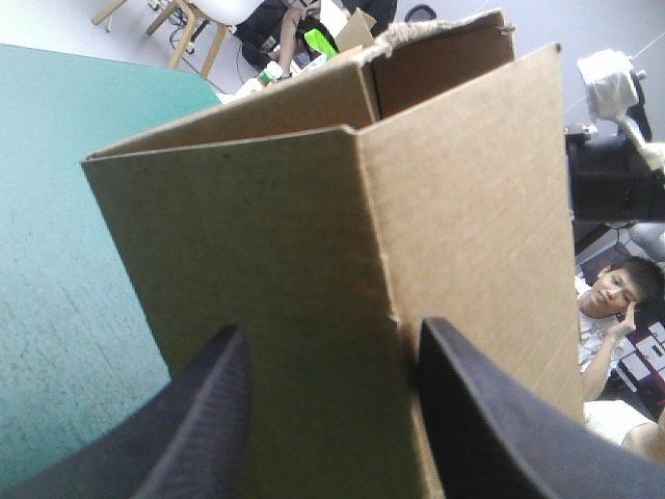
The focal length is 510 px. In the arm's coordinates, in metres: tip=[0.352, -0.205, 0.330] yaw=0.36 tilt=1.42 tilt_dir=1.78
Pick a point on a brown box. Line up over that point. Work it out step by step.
Brown box: at (312, 208)
Spot straight below the gripper: (335, 358)
Offset right in the image ~ -0.025 m
Offset up in the image ~ 0.015 m
Image right, in the arm's axes = (cos(yaw), sin(yaw)) = (cos(0.36), sin(0.36)) = (0.936, 0.352)
Image up, in the arm's axes = (-sin(yaw), cos(yaw)) = (-0.352, 0.936)
Move = offset right * image right + offset up * image up = -0.025 * (0.936, 0.352) + 0.015 * (-0.352, 0.936) = (-0.029, 0.005) m
Target = tip + move = (0.352, -0.205) + (-0.029, 0.005) = (0.323, -0.200) m
Length of the move = sqrt((-0.029)**2 + 0.005**2) = 0.029 m
Lined up already (within 0.02 m)? 0.029 >= 0.02, so no
